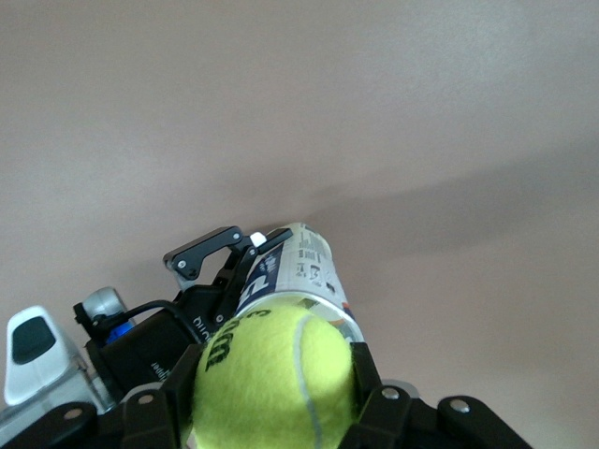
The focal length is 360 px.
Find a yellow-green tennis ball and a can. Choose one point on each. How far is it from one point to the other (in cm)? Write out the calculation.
Yellow-green tennis ball: at (275, 376), depth ~ 11.0 cm
Can: at (296, 273), depth ~ 22.0 cm
Difference across the image ~ 1.8 cm
Depth difference = 22.0 - 11.0 = 11.0 cm
Straight-line distance = sqrt(difference across the image**2 + depth difference**2) = sqrt(1.8**2 + 11.0**2) = 11.1 cm
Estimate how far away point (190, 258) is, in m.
0.275
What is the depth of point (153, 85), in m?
0.396
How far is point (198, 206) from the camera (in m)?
0.430
